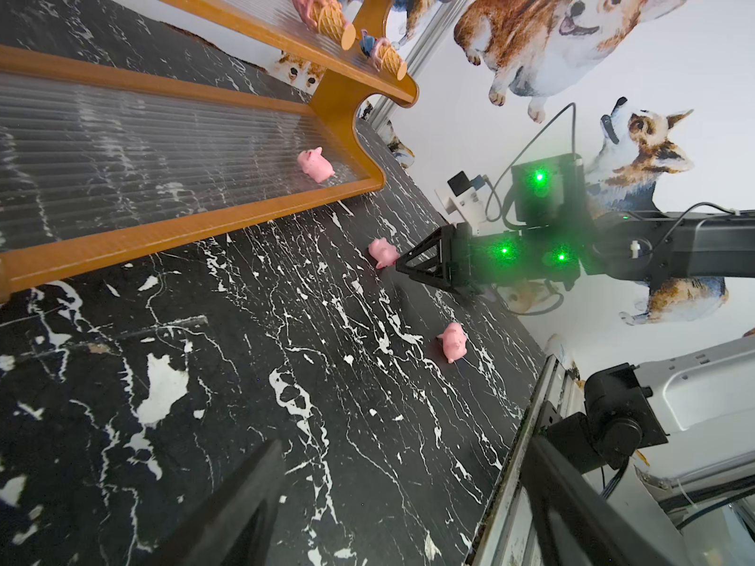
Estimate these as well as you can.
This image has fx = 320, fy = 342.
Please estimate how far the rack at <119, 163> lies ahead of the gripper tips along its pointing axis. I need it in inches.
8.3 inches or so.
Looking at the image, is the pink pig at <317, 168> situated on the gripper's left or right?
Left, I think.
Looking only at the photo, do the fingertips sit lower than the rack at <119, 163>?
Yes.
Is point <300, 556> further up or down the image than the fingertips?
In the image, point <300, 556> appears further down.
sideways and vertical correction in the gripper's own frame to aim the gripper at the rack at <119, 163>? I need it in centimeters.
Move 23.7 centimeters left and 4.8 centimeters up.
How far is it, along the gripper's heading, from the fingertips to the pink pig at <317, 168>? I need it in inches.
Still 14.6 inches.
